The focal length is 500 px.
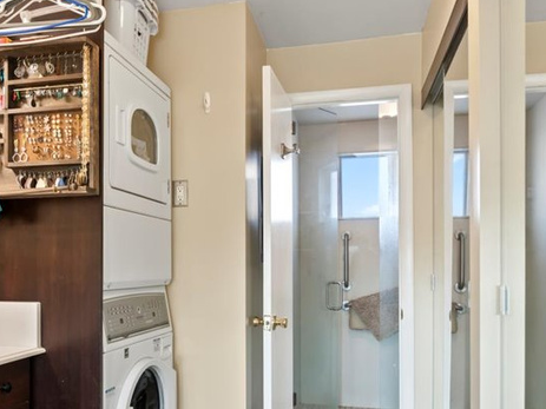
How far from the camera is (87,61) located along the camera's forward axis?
5.89 ft

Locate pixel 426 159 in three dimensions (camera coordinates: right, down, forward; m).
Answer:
(0.86, -0.23, 3.08)

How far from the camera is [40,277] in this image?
70.6 inches

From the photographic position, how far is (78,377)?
5.66ft

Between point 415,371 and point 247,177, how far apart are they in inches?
60.2

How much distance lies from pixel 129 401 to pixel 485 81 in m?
1.67

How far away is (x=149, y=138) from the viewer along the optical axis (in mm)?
2286

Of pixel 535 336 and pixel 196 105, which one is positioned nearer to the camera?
pixel 535 336

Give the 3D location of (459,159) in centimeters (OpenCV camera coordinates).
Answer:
(74, -17, 220)

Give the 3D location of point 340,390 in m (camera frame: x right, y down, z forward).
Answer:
(0.53, 1.55, 4.04)

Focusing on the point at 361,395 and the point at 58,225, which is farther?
the point at 361,395

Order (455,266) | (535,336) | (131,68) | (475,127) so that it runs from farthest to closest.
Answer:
(455,266)
(131,68)
(475,127)
(535,336)

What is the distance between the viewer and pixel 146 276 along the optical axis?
7.05 ft

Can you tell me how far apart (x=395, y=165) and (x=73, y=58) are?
7.59 feet

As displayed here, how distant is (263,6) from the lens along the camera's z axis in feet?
8.99

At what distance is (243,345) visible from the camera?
7.93ft

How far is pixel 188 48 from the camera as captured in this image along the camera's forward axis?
105 inches

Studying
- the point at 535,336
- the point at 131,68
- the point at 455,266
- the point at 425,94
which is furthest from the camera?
the point at 425,94

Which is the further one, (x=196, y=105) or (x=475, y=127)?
(x=196, y=105)

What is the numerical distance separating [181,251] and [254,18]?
134 centimetres

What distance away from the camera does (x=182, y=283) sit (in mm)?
2503

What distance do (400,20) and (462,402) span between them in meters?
2.04

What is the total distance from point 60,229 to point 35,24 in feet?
2.44
